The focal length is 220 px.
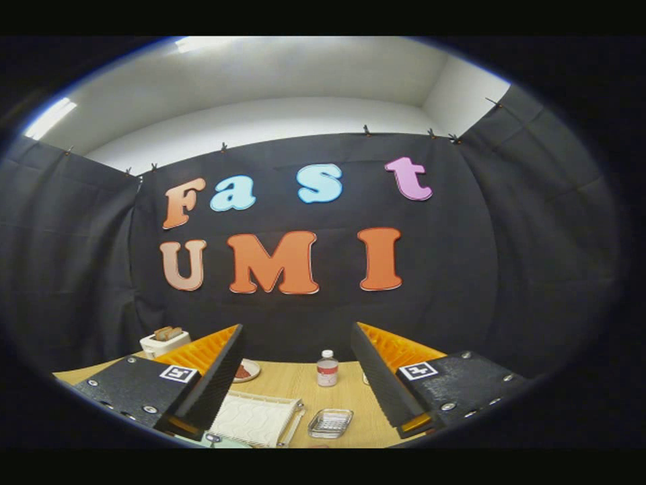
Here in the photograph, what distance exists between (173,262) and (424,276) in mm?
1080

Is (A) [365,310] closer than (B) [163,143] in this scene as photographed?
Yes

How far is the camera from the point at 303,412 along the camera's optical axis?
1.403ft

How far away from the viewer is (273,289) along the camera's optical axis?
783 mm

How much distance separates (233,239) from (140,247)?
22.31 inches

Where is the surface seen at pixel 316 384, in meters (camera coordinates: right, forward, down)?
(-0.002, 0.590, 0.538)

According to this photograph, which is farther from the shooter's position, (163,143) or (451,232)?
(163,143)

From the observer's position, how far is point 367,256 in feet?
2.634

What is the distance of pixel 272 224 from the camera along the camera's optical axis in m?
0.837

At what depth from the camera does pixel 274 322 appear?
757 mm

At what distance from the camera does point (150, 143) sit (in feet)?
3.973

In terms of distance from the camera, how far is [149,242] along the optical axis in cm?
87.6

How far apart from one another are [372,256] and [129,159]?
1.987 metres

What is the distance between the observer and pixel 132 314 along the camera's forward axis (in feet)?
2.407

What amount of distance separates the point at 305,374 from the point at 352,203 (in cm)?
75.2

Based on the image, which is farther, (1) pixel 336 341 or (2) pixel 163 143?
(2) pixel 163 143

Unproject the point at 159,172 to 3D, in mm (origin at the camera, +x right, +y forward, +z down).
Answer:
(-898, 928, -471)

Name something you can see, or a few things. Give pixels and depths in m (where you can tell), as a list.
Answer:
- wooden table (293, 384): 0.589 m
- small clear glass dish (330, 422)
- white tray-like rack (256, 418)
- small bottle (328, 370): 0.521 m
- small plate (249, 368): 0.647 m
- white toaster (159, 347): 0.494 m
